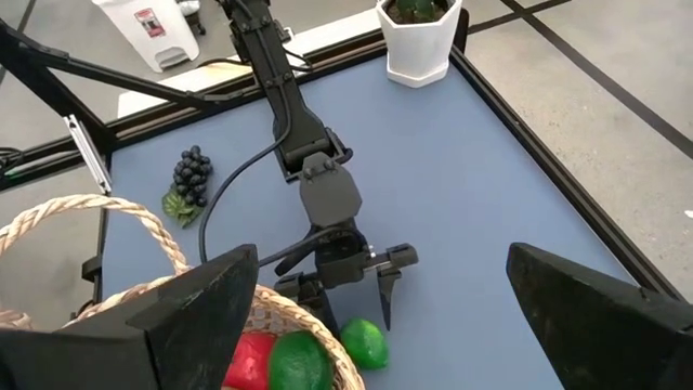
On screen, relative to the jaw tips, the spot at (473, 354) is lower.
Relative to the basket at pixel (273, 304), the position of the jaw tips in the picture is higher.
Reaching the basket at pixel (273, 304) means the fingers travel 79 mm to the left, 148 mm down and 167 mm forward.
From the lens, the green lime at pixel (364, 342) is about 412 mm away.
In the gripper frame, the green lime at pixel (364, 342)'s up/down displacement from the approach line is 250 mm down.
